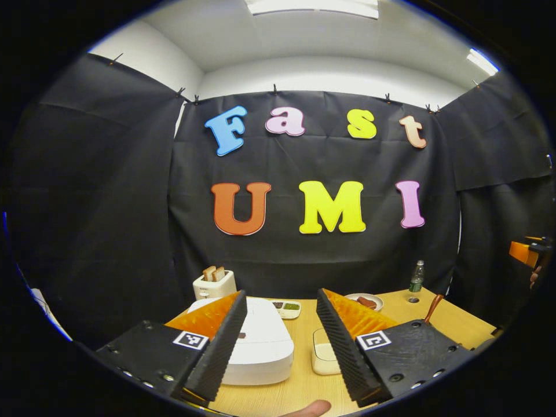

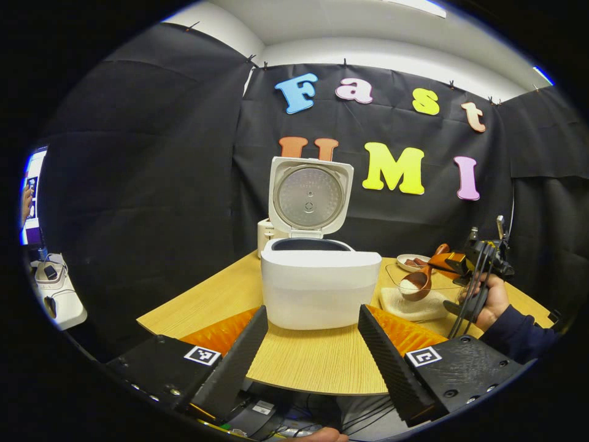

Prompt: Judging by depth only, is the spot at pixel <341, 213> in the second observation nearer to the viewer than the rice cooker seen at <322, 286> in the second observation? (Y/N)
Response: N.

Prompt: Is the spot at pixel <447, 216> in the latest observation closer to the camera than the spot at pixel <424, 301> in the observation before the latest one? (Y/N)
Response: N.

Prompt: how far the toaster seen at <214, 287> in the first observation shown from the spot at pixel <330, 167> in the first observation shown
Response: Around 32.4 inches.

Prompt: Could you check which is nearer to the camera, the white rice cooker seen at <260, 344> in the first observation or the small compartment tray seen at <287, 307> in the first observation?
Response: The white rice cooker.

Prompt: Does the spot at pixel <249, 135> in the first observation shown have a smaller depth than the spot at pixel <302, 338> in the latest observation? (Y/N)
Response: N.

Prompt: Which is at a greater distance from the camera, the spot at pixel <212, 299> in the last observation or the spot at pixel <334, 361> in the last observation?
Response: The spot at pixel <212, 299> in the last observation.

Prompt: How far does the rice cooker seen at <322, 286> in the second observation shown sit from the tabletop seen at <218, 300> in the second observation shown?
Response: Around 11.1 inches.

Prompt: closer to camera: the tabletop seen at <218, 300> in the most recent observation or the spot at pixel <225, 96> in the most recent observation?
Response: The tabletop seen at <218, 300> in the most recent observation.

